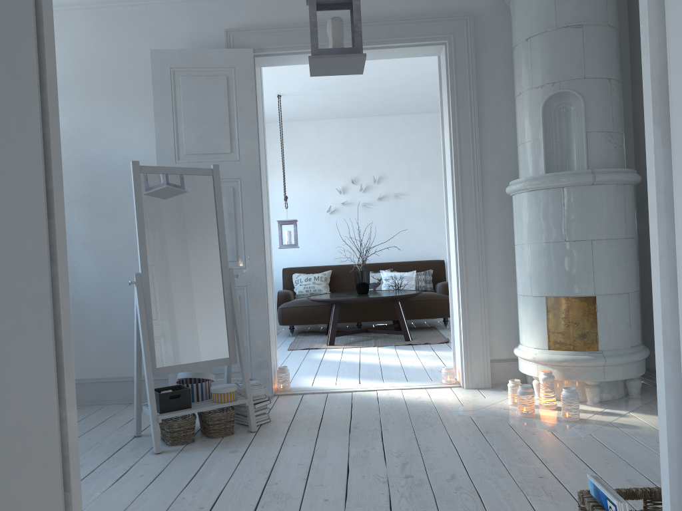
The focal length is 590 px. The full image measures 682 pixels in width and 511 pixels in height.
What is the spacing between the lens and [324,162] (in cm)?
799

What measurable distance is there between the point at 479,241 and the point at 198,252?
184cm

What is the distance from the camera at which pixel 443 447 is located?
9.14 feet

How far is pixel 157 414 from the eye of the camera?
300 centimetres

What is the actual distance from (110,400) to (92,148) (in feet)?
5.72

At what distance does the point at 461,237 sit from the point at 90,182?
101 inches

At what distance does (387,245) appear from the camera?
7.98 meters

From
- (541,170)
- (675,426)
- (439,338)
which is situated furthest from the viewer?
(439,338)

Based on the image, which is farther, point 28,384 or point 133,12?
point 133,12

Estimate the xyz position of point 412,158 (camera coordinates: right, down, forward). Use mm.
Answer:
(964, -1451, 7952)

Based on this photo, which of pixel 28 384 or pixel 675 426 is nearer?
pixel 28 384

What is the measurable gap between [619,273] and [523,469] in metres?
1.46

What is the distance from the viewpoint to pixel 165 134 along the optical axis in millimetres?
3866

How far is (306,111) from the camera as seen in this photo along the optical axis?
7514 mm

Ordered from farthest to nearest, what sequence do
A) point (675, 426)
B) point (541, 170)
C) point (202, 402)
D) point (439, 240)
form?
point (439, 240)
point (541, 170)
point (202, 402)
point (675, 426)

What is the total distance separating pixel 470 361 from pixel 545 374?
67cm

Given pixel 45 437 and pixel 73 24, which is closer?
pixel 45 437

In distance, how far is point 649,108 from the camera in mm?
1242

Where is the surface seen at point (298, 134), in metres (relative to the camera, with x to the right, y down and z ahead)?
(-0.57, -1.78, 7.99)

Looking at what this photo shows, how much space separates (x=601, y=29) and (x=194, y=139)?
2565 millimetres

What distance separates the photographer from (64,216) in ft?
4.26

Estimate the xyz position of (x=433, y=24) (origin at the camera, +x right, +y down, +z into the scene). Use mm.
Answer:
(613, -1606, 3925)

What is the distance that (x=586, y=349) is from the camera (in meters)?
3.36
